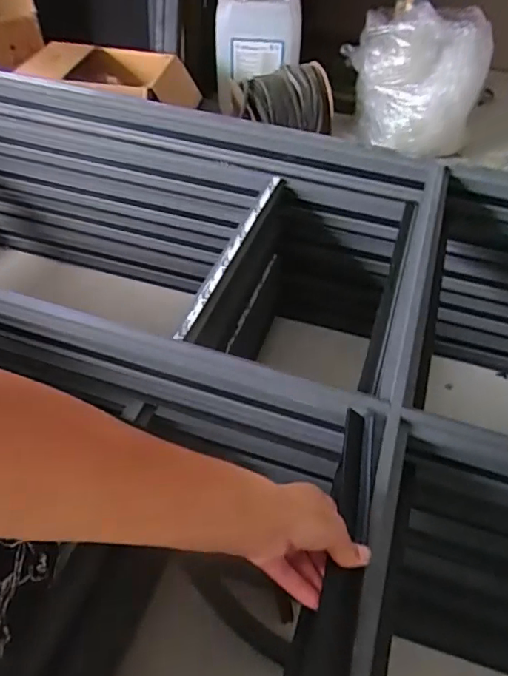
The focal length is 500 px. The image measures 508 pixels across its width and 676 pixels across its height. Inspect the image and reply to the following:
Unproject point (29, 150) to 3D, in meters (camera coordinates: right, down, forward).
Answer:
(-0.517, -0.432, 1.163)

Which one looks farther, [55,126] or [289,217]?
[55,126]

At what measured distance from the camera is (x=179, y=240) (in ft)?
3.822

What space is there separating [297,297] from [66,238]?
604mm

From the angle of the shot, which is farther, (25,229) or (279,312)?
(25,229)

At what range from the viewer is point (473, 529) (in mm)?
573

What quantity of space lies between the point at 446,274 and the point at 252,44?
1.169m

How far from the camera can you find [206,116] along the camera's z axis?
1.002 meters

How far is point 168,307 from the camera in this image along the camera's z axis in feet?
4.090

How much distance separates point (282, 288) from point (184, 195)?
0.976ft

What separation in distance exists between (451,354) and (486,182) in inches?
14.32

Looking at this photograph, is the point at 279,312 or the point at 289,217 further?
the point at 279,312

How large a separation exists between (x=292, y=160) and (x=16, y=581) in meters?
0.879

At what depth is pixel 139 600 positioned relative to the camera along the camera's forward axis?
59.9 cm

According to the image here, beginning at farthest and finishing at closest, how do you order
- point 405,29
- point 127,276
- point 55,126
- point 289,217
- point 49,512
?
point 405,29, point 127,276, point 55,126, point 289,217, point 49,512

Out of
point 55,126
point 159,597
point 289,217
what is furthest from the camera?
point 55,126

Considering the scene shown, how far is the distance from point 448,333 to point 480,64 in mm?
933

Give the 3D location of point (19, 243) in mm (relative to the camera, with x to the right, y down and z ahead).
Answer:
(-610, -246, 1315)

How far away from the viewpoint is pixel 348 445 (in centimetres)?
51.7

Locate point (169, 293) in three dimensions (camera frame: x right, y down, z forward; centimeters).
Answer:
(-20.9, -11.1, 123.7)

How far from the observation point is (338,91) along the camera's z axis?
1.849 metres

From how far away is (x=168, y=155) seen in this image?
3.492ft

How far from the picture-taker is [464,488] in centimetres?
54.2
